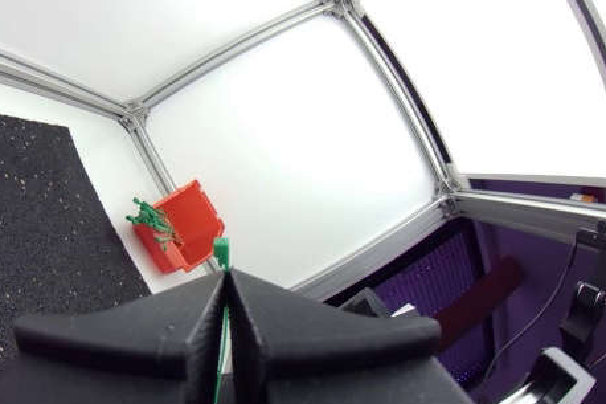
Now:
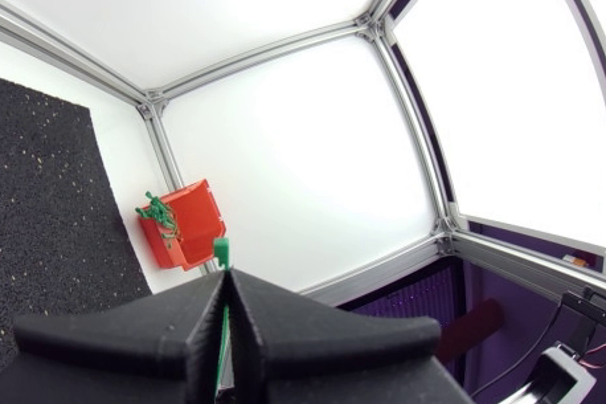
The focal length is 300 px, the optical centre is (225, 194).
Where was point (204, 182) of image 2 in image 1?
[195, 182]
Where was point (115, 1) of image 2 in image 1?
[76, 19]
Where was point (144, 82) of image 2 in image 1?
[123, 95]
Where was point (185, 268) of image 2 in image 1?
[187, 269]
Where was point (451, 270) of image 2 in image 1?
[464, 234]
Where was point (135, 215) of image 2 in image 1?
[127, 223]
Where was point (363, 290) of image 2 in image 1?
[373, 267]
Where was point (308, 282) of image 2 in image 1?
[315, 268]
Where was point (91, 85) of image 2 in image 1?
[68, 105]
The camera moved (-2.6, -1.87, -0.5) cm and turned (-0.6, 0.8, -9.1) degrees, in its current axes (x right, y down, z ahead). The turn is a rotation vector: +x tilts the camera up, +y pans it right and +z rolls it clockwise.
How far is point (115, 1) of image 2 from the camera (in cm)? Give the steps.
Match in image 1: (76, 19)
Lens distortion: too large to triangulate
Depth by eye ~ 41.3 cm
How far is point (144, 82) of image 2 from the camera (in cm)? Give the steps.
Match in image 1: (123, 95)
Lens distortion: too large to triangulate
Depth by eye ~ 77.2 cm
